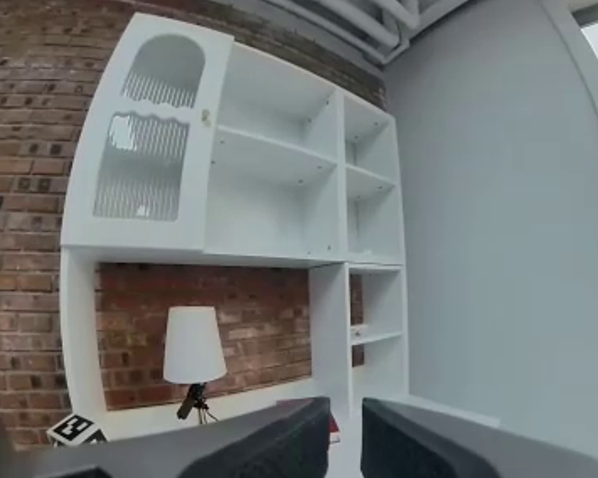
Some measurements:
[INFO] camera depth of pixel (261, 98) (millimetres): 949
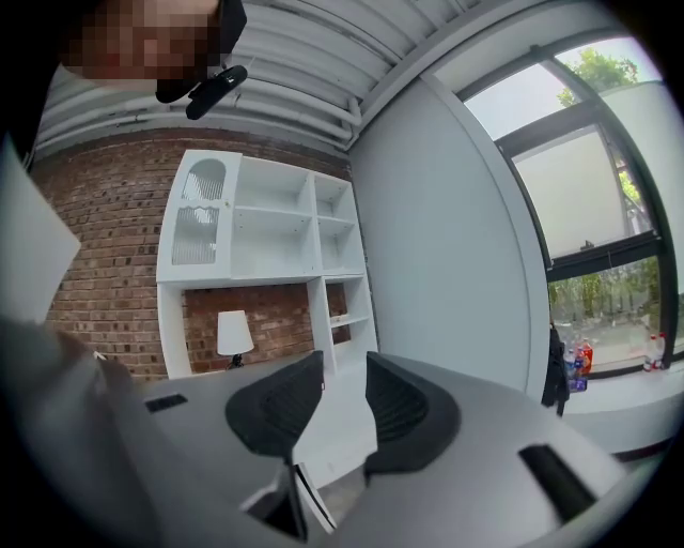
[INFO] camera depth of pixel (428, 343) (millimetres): 915
